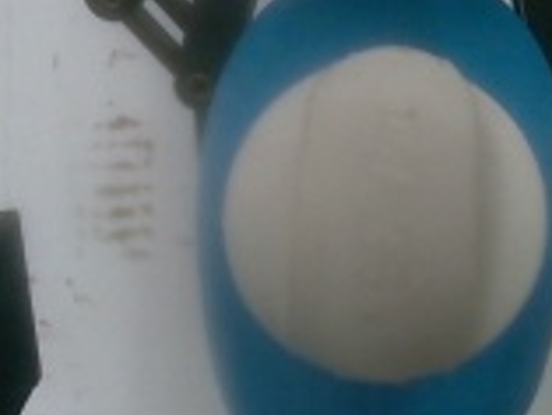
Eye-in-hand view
point (293,413) depth value (cm): 10.1
point (167,107) depth value (cm): 38.3
point (367,107) depth value (cm): 7.3
point (159,367) depth value (cm): 38.8
point (19,184) depth value (cm): 39.6
